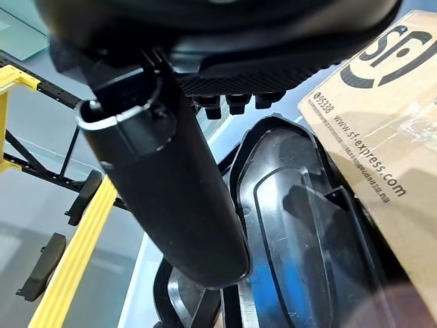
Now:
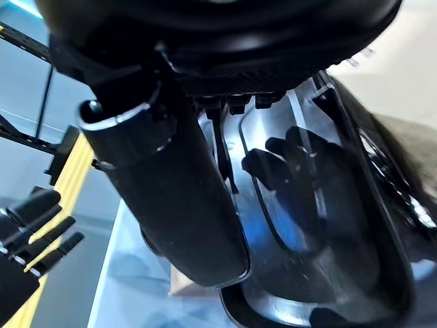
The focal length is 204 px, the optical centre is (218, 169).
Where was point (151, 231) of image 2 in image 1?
on the gripper
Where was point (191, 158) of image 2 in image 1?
on the gripper
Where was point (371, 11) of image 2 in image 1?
on the gripper
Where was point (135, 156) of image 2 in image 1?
on the gripper
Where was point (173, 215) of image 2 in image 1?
on the gripper
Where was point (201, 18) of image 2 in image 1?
on the gripper
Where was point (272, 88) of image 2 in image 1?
on the gripper
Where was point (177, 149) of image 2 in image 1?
on the gripper
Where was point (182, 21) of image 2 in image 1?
on the gripper
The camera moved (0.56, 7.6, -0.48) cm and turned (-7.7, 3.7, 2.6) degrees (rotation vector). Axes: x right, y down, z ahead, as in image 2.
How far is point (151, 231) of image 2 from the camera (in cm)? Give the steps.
Same point in image 1: it moves with the camera, so can't triangulate
Depth ≈ 7.0 cm
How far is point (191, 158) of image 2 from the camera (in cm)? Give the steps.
Same point in image 1: it moves with the camera, so can't triangulate
Depth ≈ 6.1 cm
